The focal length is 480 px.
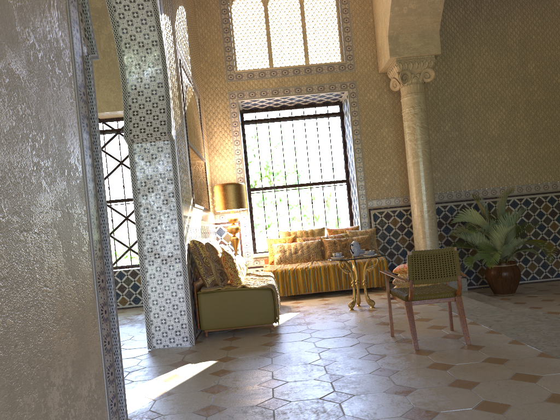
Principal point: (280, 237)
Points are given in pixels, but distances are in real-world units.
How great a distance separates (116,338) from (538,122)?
12305 millimetres

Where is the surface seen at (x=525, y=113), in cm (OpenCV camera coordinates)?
(630, -317, 1244)

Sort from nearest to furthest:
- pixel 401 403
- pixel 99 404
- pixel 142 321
pixel 99 404 → pixel 401 403 → pixel 142 321

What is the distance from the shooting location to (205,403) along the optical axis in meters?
4.72

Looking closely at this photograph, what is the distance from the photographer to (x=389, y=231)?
1239 cm

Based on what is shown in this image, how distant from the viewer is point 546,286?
466 inches

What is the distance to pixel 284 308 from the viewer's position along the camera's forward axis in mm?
10009

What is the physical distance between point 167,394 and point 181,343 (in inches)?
86.1

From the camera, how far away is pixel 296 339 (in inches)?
279

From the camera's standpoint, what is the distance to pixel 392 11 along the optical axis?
10.9 metres

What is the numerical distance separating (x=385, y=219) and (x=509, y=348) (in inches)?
276

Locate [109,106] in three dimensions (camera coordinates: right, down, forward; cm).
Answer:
(-429, -328, 1217)

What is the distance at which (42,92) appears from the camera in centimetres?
296

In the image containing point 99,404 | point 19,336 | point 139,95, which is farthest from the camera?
point 139,95

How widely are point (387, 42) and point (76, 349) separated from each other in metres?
10.5

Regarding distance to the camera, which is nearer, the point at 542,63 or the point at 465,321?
the point at 465,321

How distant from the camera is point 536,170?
1247 cm

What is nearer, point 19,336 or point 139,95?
point 19,336

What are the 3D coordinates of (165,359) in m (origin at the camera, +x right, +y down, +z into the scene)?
(-1.56, 1.67, 6.64)

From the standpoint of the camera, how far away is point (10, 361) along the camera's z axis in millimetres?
2324

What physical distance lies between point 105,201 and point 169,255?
138 inches

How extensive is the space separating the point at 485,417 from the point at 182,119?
6695mm
